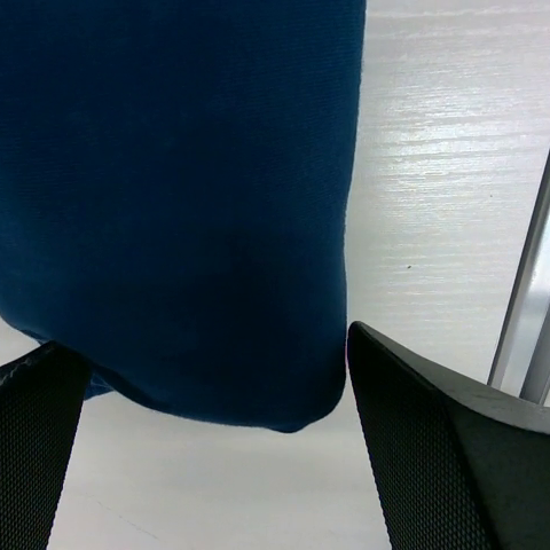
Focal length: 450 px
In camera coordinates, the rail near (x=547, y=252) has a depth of 14.6 cm.
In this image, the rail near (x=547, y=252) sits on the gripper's right.
